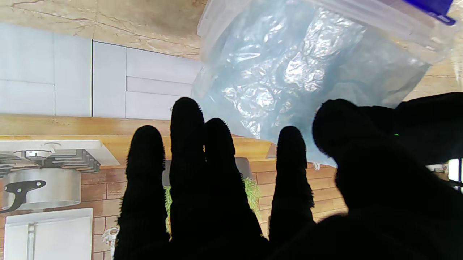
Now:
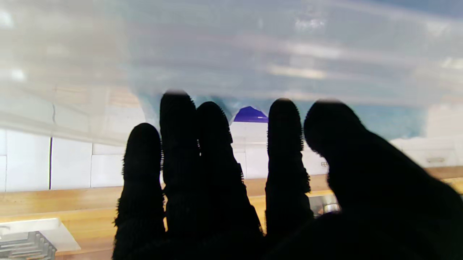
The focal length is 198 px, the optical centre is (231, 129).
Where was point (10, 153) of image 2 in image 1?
[57, 82]
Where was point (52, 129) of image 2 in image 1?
[93, 65]
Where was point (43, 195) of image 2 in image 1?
[87, 120]
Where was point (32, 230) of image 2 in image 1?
[79, 148]
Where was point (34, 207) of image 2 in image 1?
[80, 130]
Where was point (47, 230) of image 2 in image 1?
[91, 149]
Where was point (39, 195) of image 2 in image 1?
[84, 121]
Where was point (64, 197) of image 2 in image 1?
[104, 124]
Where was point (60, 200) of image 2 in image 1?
[101, 126]
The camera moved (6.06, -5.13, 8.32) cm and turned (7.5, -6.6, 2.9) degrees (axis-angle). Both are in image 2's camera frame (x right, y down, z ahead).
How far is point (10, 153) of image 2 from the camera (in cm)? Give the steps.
Same point in image 1: (57, 82)
Lens distortion: too large to triangulate
Estimated depth ≈ 26.4 cm
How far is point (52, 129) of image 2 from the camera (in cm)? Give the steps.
Same point in image 1: (93, 65)
Lens distortion: small
Corrected for the turn = (93, 65) rotated by (-7.5, 6.6, -2.9) degrees = (126, 102)
Disparity in x = 126 − 52 = 74 px
Pixels from centre = 126 − 231 = -105 px
Depth = (focal length × move right − pixels from centre × move ahead) / disparity = (198 × 6.06 − (-105) × 8.32) / 74 = (1199.88 − (-873.6)) / 74 = 2073.48 / 74 = 28.0 cm
